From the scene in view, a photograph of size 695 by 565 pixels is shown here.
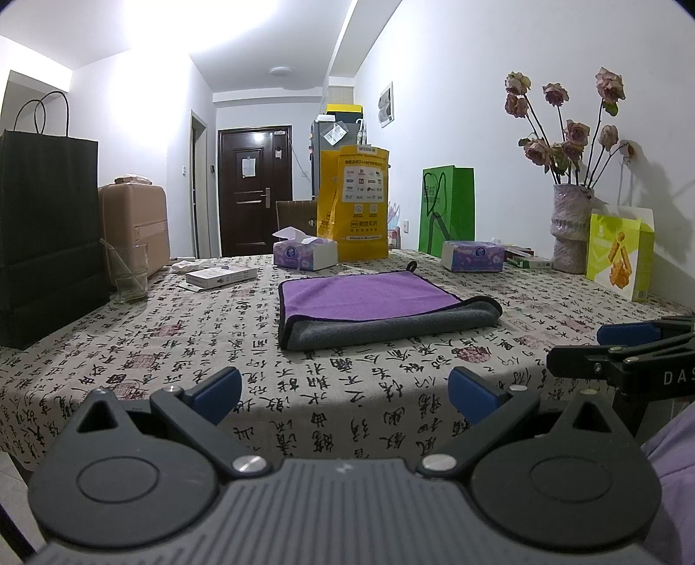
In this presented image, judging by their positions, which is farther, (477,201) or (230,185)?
(230,185)

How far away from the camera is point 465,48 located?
1.166 meters

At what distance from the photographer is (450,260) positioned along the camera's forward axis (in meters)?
0.716

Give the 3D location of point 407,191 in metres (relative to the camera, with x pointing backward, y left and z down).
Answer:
(-2.178, -0.429, -0.693)

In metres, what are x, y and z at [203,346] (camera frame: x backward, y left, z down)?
(-0.354, 0.169, 0.066)

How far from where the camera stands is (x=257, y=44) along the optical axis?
8.911ft

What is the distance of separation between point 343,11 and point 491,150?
2.274 metres

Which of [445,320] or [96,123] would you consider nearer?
[445,320]

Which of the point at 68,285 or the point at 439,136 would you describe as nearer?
the point at 68,285

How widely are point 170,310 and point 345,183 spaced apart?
1.703 feet

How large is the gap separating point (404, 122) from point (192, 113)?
259.1 centimetres

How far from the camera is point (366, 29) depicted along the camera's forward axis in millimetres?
2271

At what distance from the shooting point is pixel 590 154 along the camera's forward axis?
64.5cm

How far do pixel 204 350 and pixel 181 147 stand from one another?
341.5 centimetres

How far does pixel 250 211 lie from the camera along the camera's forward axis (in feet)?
15.341

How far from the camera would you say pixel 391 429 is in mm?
269

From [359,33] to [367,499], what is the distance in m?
3.386

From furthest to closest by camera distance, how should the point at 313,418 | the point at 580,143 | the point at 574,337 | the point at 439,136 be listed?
1. the point at 439,136
2. the point at 580,143
3. the point at 574,337
4. the point at 313,418

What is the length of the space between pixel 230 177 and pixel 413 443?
16.426 ft

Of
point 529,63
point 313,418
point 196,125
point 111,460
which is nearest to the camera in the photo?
point 111,460

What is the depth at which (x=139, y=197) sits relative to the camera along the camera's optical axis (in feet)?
1.941

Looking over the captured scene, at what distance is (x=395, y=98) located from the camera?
2.213m

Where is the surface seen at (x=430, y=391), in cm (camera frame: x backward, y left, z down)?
(-27.4, -7.5, 9.1)
